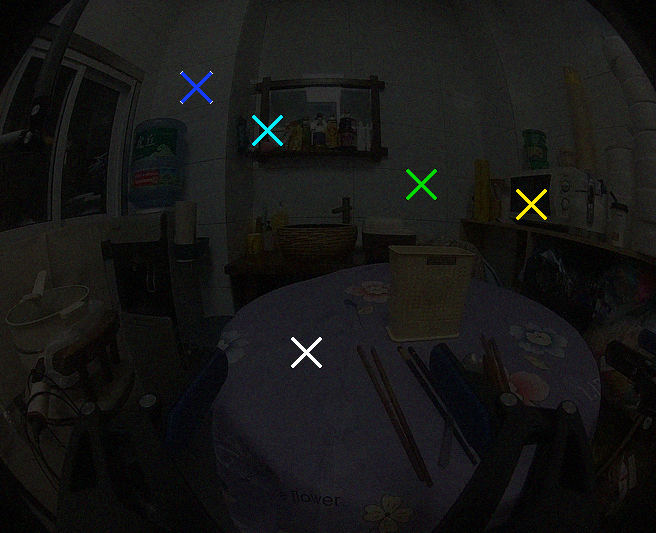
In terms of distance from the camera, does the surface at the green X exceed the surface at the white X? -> yes
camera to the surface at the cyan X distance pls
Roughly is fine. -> approximately 128 cm
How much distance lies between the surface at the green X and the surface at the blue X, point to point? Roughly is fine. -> approximately 138 cm
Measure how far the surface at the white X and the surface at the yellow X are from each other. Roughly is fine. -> approximately 117 cm
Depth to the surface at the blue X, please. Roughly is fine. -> approximately 85 cm
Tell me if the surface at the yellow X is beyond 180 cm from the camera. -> no
